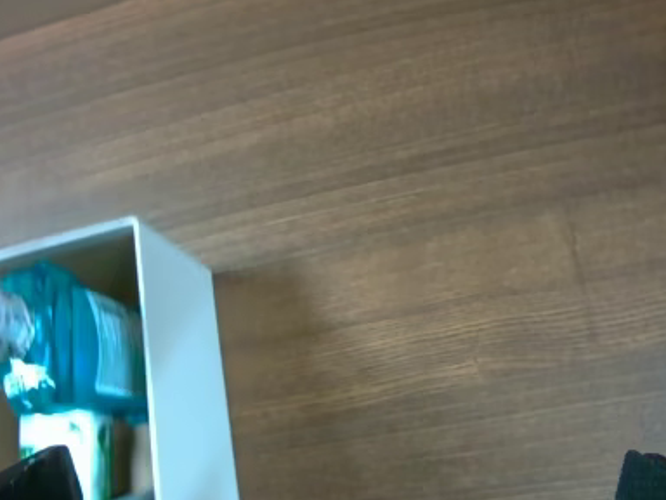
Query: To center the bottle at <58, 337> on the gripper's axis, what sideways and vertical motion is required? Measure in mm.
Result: 145 mm left; 68 mm down
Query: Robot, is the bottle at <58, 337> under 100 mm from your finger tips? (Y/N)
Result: N
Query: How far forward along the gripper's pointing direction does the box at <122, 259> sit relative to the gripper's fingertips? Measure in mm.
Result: 243 mm
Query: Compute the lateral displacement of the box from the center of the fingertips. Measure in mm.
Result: 149 mm left
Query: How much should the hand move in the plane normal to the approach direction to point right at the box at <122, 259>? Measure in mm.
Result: 149 mm left; 67 mm down
